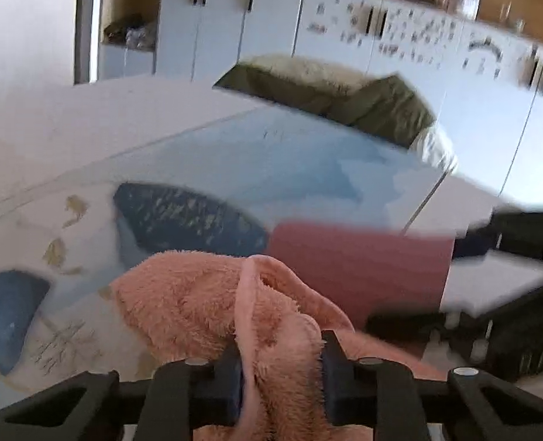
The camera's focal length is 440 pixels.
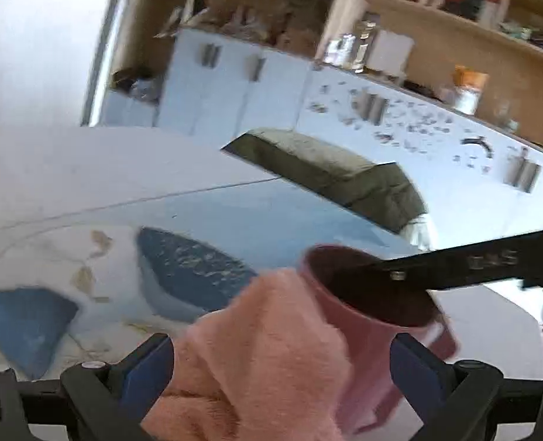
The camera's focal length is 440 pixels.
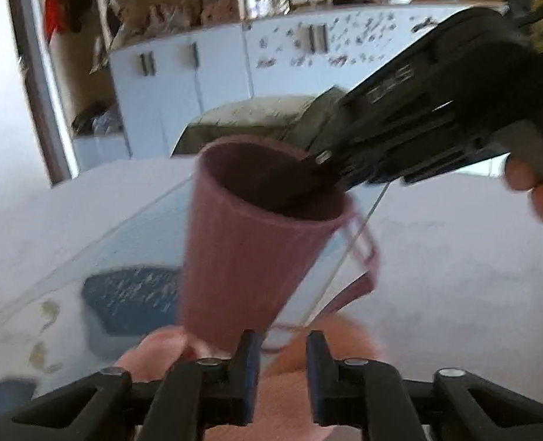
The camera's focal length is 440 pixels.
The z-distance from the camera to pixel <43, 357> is 12.1 inches.
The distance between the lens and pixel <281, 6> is 85.3 inches.
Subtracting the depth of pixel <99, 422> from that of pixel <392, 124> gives 3.7 inches.
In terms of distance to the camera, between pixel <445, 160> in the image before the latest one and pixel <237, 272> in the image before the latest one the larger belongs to pixel <445, 160> in the image before the latest one.
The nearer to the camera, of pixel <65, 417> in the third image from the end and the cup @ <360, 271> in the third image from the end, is pixel <65, 417> in the third image from the end.
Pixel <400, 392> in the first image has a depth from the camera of 3.2 inches.
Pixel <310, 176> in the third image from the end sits 18.3 inches from the camera.
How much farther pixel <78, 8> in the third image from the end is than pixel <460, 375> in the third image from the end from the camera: 103.9 inches.
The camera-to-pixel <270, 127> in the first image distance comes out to 22.9 inches.
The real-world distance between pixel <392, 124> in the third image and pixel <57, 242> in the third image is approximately 18.5 inches.
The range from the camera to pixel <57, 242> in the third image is 19.9 inches.
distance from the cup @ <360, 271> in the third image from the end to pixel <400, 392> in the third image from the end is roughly 5.6 inches
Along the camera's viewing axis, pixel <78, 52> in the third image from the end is 113.3 inches out.
